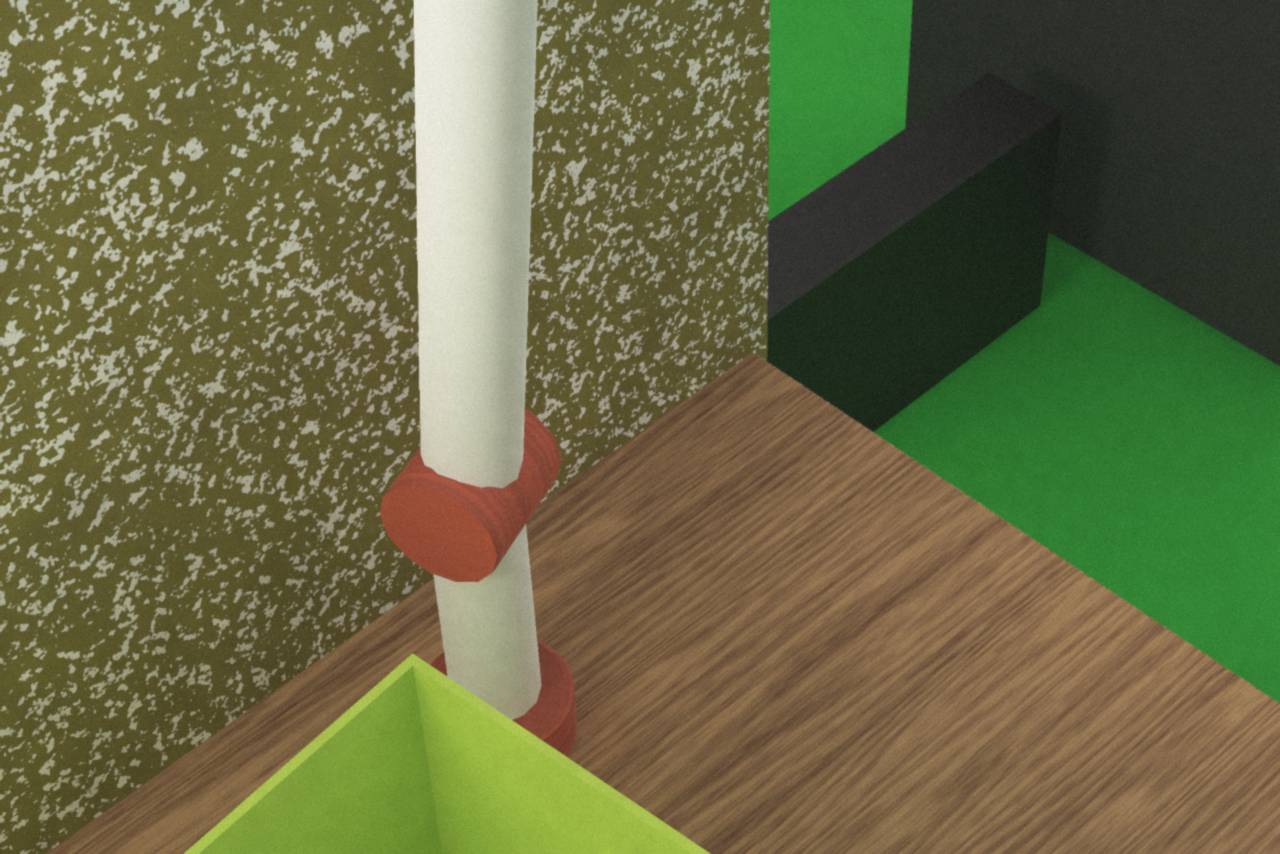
The camera depth at the surface at column 794, row 598 is one hundred twenty-three centimetres.
The camera's distance to the surface at column 1238, row 379 comes out to two hundred forty-one centimetres.
Of the surface at column 559, row 683 and the surface at column 491, row 303, nearest the camera position is the surface at column 491, row 303.
The surface at column 329, row 99 has a depth from the camera of one hundred one centimetres.
The camera's distance to the surface at column 374, row 827 comes out to one hundred two centimetres.
The 3D distance between the surface at column 329, row 99 and the surface at column 409, row 375 comes to eighteen centimetres.
The surface at column 374, row 827 and the surface at column 1238, row 379 sit about one hundred fifty-seven centimetres from each other.
The camera's distance to the surface at column 409, row 375 comes out to one hundred fifteen centimetres.
